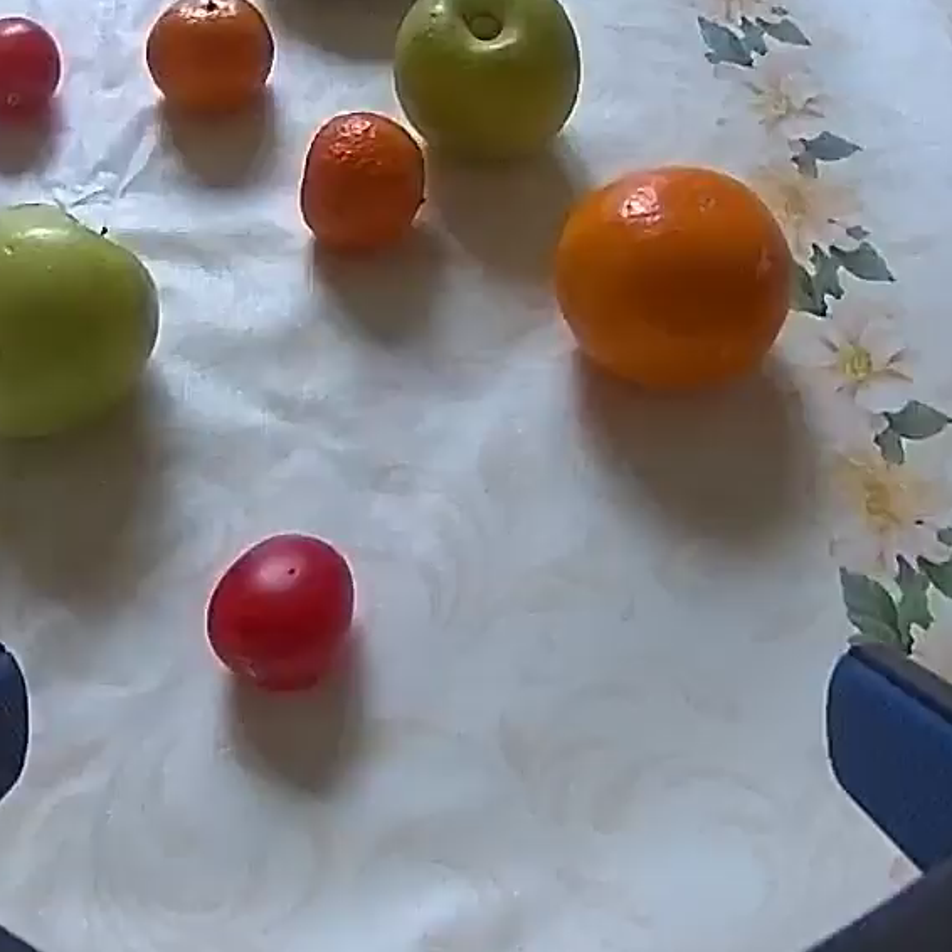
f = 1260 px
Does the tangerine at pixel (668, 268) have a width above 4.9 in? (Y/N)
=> N
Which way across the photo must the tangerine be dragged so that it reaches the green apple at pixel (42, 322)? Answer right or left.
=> Left
